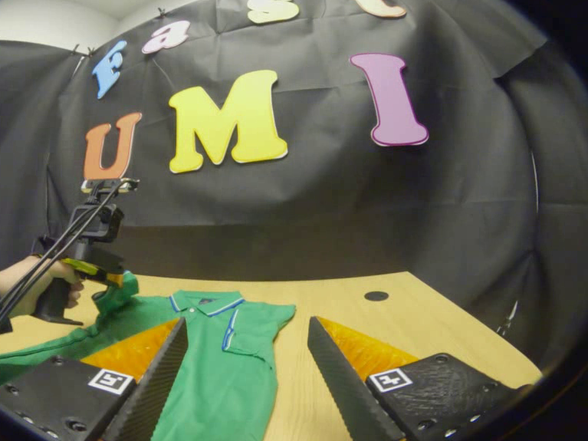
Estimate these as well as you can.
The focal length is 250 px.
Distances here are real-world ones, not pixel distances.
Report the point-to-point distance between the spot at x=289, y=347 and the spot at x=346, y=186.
around 16.3 inches
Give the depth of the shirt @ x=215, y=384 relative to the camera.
around 9.5 inches
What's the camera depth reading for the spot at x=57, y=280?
around 7.9 inches
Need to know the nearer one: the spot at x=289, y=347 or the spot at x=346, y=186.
the spot at x=289, y=347
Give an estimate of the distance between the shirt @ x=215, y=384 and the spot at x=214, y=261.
around 17.2 inches
